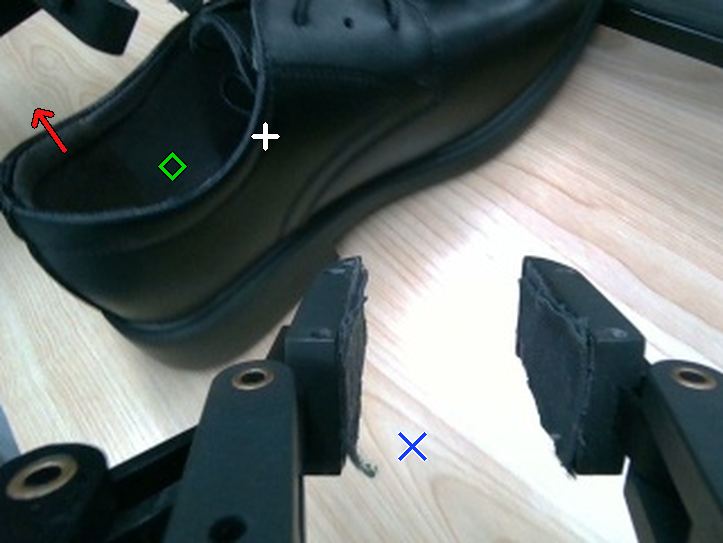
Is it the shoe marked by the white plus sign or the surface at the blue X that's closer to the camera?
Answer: shoe marked by the white plus sign
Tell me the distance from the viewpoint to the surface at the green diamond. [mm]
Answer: 223
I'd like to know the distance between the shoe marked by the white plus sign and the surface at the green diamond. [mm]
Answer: 86
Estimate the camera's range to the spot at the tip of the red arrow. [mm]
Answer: 366
